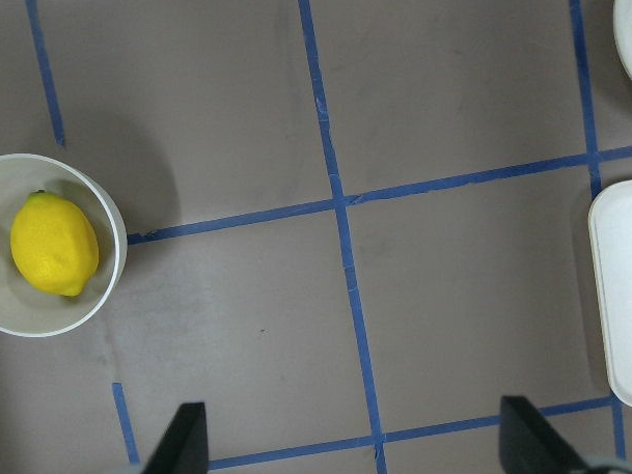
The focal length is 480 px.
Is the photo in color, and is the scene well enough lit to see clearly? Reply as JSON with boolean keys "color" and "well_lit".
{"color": true, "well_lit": true}
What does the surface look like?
It is a plain grey-brown surface marked with a grid of blue lines.
What's the spatial distance between the spot at <591, 352> and the bowl at <118, 252>? No need to be exact.
444 mm
Note to self: check how much farther the spot at <283, 323> is from the camera than the bowl at <118, 252>. No need to be exact.
77 mm
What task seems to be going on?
Possibly moving a lemon-like object between dishes
What depth would a depth sensor at the camera report for the spot at <460, 289>? No need to be exact.
461 mm
